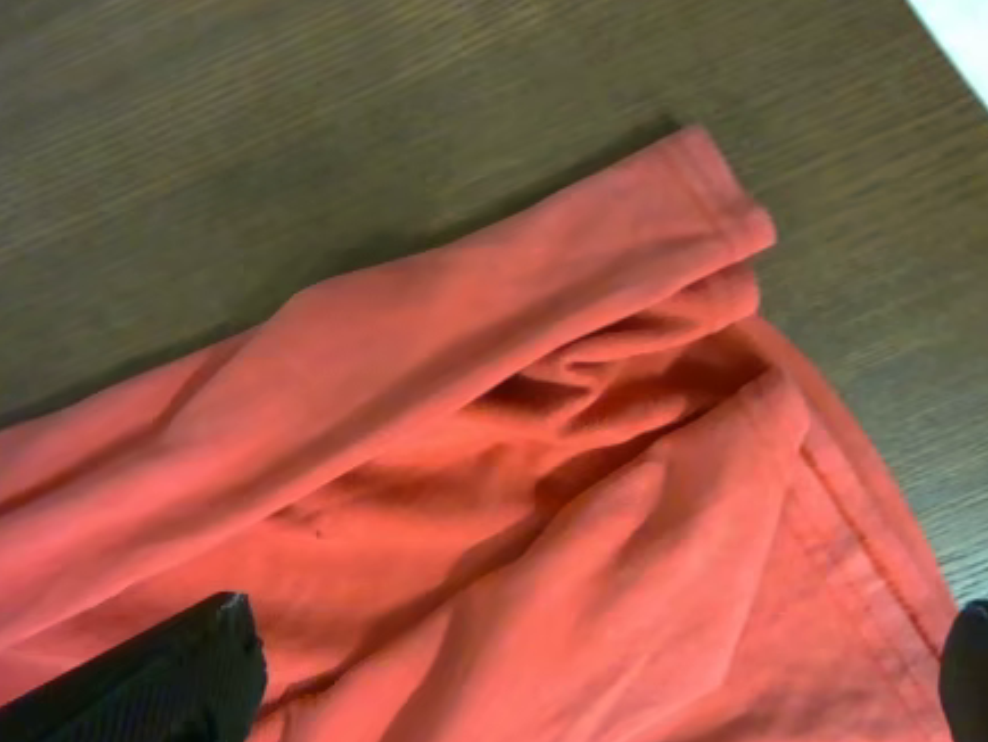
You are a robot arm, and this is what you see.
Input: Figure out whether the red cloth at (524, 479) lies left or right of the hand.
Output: left
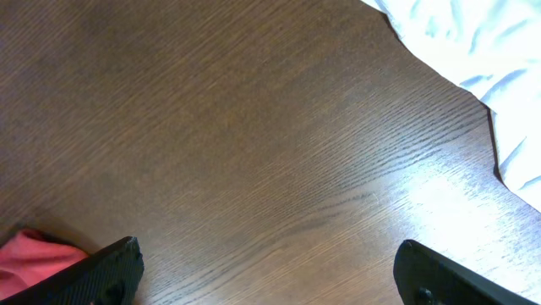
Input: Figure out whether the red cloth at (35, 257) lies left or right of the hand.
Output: left
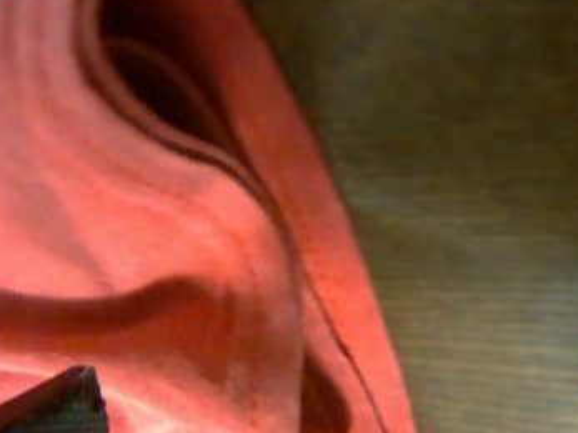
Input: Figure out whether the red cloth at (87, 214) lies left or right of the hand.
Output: left
